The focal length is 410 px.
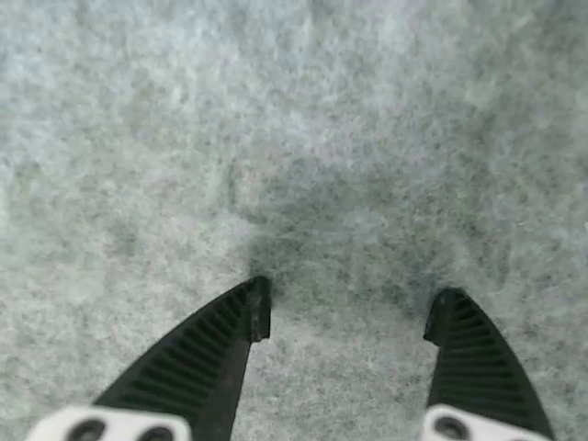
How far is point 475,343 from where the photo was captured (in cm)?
10.0

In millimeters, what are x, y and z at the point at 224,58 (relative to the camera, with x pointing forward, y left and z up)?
(100, 19, 39)

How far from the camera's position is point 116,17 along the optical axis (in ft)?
0.319

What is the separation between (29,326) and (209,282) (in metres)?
0.055

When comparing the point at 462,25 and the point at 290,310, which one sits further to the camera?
the point at 290,310

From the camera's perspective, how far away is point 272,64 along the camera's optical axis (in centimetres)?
10.1

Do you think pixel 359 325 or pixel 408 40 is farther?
pixel 359 325

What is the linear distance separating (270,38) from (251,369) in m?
0.094

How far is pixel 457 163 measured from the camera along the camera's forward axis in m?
0.109

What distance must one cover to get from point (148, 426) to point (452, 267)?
8.6 centimetres

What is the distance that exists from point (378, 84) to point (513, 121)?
3.6cm

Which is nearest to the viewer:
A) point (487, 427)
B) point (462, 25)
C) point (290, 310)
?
point (487, 427)

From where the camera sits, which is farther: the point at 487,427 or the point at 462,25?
the point at 462,25

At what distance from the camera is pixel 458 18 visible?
99mm

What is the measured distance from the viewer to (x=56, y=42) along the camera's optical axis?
9.9cm

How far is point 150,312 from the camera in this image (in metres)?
0.121

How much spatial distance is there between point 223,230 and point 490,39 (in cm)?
8.2

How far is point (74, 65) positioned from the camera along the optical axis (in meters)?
0.100

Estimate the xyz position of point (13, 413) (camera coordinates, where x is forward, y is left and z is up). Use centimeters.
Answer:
(13.1, 9.2, -6.2)

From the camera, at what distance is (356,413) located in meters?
0.133

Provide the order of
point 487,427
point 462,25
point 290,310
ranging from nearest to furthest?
point 487,427 → point 462,25 → point 290,310

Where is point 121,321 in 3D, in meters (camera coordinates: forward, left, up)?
(0.122, 0.053, -0.029)

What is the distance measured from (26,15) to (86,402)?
0.111 metres
